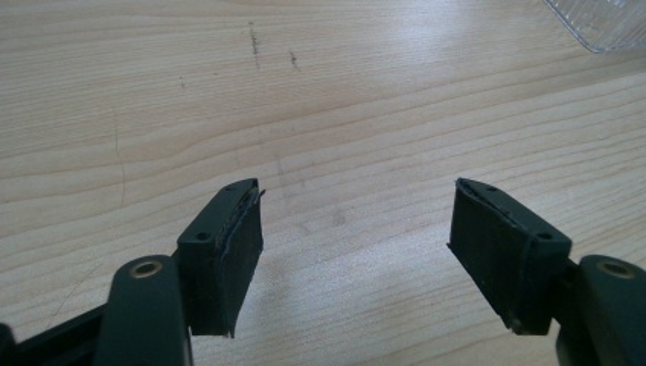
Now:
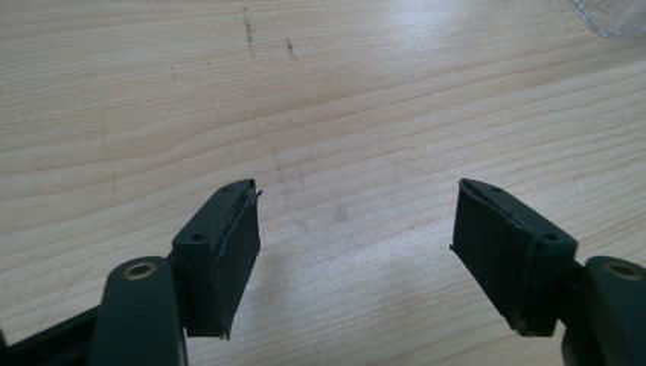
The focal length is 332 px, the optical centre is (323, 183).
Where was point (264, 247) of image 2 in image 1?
[266, 248]
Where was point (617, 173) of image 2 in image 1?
[606, 182]
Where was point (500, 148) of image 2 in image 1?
[493, 157]
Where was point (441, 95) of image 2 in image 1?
[437, 106]
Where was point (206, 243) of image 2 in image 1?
[211, 242]
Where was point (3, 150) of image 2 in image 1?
[22, 153]
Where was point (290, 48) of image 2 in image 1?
[293, 60]
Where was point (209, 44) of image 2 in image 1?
[217, 56]
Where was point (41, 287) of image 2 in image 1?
[54, 282]
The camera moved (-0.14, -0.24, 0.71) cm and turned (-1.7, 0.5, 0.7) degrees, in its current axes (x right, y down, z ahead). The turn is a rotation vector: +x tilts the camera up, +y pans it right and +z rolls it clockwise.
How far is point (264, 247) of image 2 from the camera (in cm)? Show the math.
In image 1: (266, 248)
Lens distortion: small
Corrected for the turn = (266, 248) rotated by (1.7, -0.5, -0.7) degrees = (264, 239)
Disparity in y = 239 - 247 = -8 px, too small to triangulate
Estimated depth ≈ 13.6 cm
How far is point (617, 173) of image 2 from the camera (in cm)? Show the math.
In image 1: (606, 182)
Lens distortion: small
Corrected for the turn = (606, 182) rotated by (1.7, -0.5, -0.7) degrees = (601, 169)
Disparity in x = 601 - 617 = -16 px
Pixels from centre = 601 - 323 = 278 px
Depth = (focal length * move right - pixels from centre * move ahead) / disparity = (332 * (-0.14) - 278 * 0.71) / (-16) = (-46.48 - 197.38) / (-16) = -243.86 / (-16) = 15.2 cm
